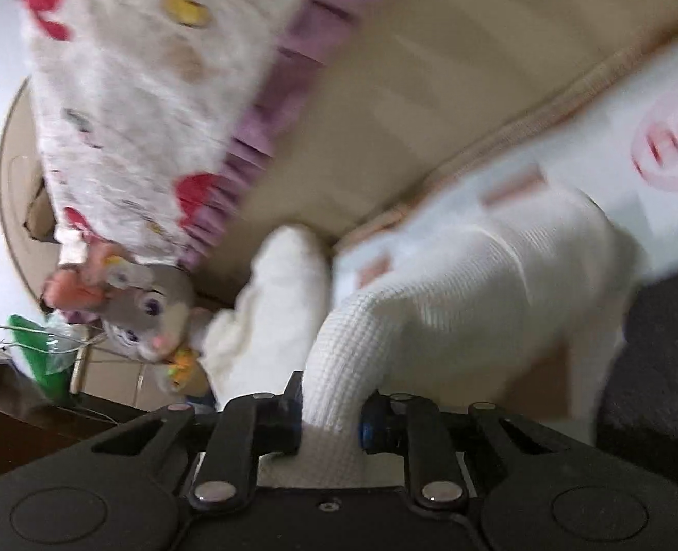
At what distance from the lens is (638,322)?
0.155 m

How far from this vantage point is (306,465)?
94mm

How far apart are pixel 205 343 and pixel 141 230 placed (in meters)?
0.243

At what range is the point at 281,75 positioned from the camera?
323 millimetres

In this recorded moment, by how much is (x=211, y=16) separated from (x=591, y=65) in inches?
12.83

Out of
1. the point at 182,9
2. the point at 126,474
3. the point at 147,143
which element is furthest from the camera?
the point at 147,143

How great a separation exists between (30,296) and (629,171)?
4.260ft

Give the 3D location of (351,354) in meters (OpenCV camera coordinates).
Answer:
(0.004, 0.023, 0.109)

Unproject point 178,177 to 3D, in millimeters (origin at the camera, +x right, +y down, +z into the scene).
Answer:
(-220, -138, 484)

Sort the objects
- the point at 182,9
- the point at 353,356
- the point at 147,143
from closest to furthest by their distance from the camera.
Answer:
1. the point at 353,356
2. the point at 182,9
3. the point at 147,143

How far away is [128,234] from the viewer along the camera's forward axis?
65.4 cm

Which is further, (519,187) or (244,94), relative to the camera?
(244,94)

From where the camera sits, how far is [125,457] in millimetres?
59

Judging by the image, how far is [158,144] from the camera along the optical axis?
430 millimetres

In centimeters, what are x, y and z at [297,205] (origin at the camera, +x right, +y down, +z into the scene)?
(-5.7, -9.6, 52.3)

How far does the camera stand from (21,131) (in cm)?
84.5

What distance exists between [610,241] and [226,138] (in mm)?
385

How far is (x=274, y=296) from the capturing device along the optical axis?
0.499m

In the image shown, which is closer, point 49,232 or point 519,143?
point 519,143

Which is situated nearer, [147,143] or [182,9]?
[182,9]

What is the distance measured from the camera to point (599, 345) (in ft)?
0.567

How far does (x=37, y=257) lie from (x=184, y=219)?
0.773 meters

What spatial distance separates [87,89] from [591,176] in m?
0.527
